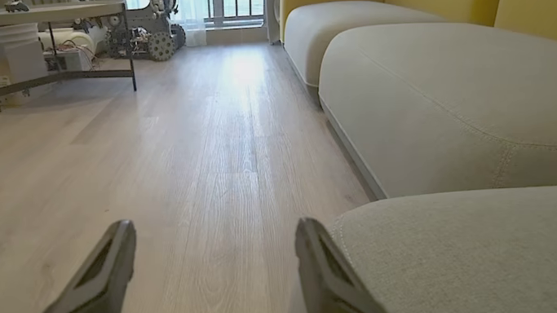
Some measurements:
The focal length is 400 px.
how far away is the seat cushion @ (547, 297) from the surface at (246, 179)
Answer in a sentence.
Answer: Taking depth into account, the surface at (246, 179) and the seat cushion @ (547, 297) are 0.98 meters apart.
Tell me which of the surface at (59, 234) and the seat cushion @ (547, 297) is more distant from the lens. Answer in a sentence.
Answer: In this photo, of the surface at (59, 234) and the seat cushion @ (547, 297), the more distant one is the surface at (59, 234).
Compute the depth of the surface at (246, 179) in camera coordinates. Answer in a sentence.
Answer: The camera's distance to the surface at (246, 179) comes out to 1.23 meters.
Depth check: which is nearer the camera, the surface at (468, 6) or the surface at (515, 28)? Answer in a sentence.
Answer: In the comparison between the surface at (468, 6) and the surface at (515, 28), the closer to the camera is the surface at (515, 28).
